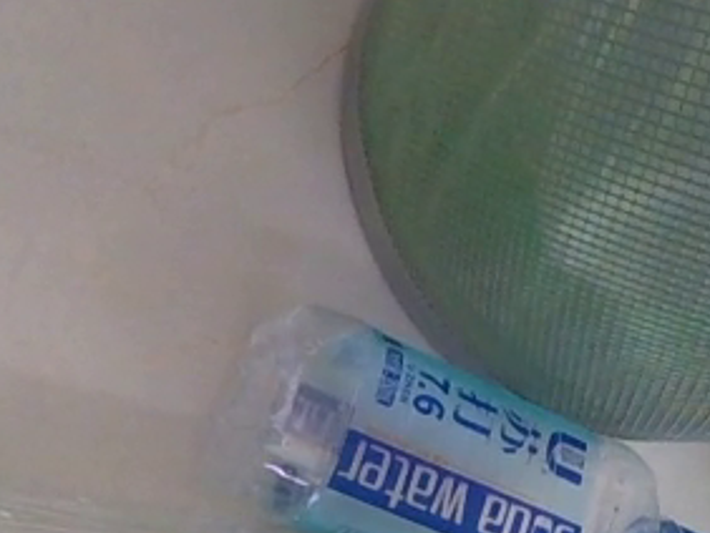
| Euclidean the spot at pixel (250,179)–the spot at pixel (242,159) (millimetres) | 7 |
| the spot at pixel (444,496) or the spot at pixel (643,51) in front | spot at pixel (643,51) |
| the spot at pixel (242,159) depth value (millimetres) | 313 |
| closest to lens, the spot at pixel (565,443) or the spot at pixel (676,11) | spot at pixel (676,11) |
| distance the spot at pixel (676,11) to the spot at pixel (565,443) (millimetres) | 134 |
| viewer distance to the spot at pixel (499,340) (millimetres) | 283 |
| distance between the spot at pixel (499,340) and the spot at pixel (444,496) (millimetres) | 52 |
